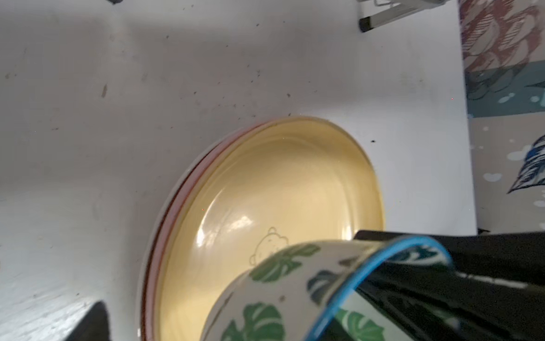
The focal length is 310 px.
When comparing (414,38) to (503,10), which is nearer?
(414,38)

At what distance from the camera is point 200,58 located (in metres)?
0.23

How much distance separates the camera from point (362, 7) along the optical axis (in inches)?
15.59

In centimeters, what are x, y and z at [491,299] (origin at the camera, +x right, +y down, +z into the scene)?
(6.4, 3.5, 11.6)

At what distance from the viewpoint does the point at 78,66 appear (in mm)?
163

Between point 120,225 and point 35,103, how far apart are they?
8.5 cm

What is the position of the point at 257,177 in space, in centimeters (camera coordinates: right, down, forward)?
(-1.2, 0.4, 22.0)

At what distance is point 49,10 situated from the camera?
14.9 cm

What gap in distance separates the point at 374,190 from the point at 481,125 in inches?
22.29

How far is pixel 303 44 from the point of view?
318mm

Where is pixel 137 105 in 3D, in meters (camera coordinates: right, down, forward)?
(-0.089, -0.040, 0.192)

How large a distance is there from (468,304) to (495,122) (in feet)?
2.33

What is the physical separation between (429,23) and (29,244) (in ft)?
1.98

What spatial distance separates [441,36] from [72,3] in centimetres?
59.3

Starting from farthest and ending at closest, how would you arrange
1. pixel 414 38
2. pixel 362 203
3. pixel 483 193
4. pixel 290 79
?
1. pixel 483 193
2. pixel 414 38
3. pixel 290 79
4. pixel 362 203

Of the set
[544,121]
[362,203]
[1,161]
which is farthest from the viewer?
[544,121]

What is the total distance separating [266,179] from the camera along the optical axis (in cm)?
22.8

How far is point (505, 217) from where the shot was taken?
737mm

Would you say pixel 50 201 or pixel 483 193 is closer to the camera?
pixel 50 201

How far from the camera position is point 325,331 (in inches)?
3.47

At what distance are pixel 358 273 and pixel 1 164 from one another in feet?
0.56

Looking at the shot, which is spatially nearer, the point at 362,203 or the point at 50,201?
the point at 50,201

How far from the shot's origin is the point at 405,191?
48.3cm
